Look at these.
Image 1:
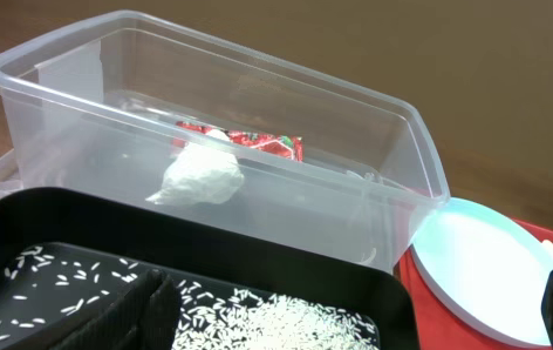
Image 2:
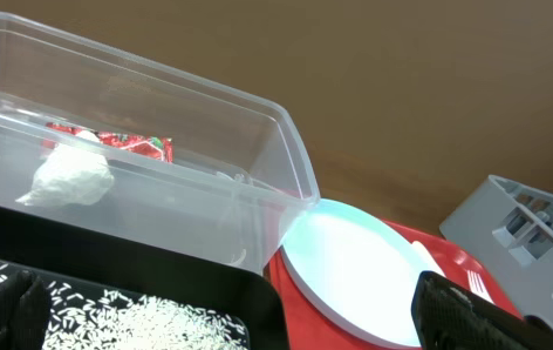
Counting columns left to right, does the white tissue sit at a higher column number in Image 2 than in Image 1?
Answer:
No.
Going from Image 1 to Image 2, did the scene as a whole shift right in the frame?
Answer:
No.
